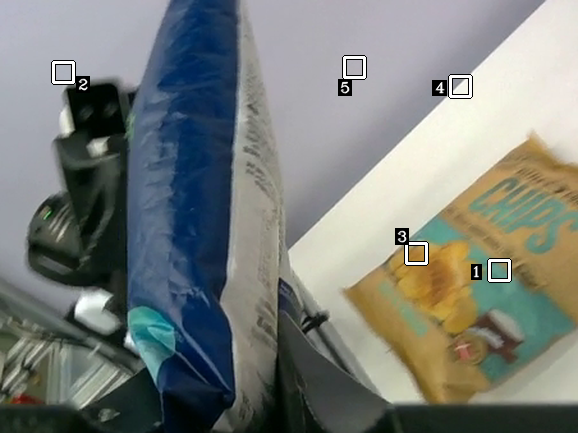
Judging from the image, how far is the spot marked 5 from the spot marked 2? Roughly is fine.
That's roughly 0.41m.

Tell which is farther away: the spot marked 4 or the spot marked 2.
The spot marked 4, it's more distant.

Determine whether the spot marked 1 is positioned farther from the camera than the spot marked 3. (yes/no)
no

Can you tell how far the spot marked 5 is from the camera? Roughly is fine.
The depth is 0.77m.

